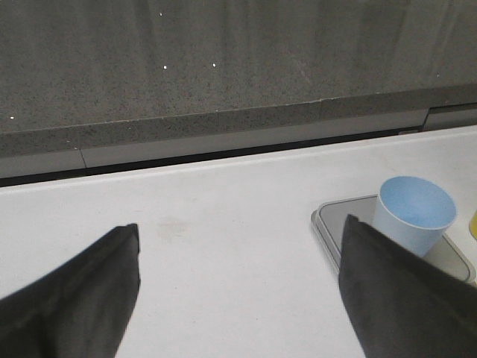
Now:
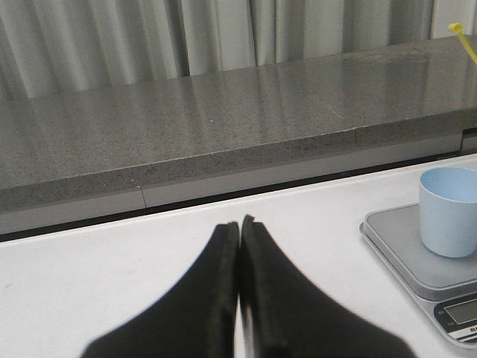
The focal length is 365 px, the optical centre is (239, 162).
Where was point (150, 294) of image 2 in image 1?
hidden
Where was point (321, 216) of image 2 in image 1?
[275, 195]
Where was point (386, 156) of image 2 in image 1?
[349, 128]
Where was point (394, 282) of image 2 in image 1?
[336, 281]
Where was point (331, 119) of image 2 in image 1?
[298, 83]
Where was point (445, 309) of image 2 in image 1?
hidden
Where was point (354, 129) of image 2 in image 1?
[321, 100]
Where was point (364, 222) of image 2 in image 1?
[316, 212]
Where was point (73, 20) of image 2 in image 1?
out of view
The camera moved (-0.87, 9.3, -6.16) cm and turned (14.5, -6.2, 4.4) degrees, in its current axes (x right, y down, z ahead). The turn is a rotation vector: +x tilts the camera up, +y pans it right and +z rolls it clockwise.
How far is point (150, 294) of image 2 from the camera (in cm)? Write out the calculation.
Same point in image 1: hidden, so can't triangulate
Depth by eye ≈ 46.4 cm
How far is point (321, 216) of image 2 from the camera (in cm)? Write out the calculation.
Same point in image 1: (275, 195)
Lens distortion: small
Without the rotation = (275, 195) rotated by (-14.5, 6.2, -4.4) degrees = (325, 289)
Shift in y = 289 − 216 = 73 px
Pixels from centre = 289 − 162 = 127 px
Depth = (focal length × move down − pixels from centre × move ahead) / shift = (365 × 9.3 − 127 × (-6.16)) / 73 = (3394.5 − (-782.32)) / 73 = 4176.82 / 73 = 57.2 cm
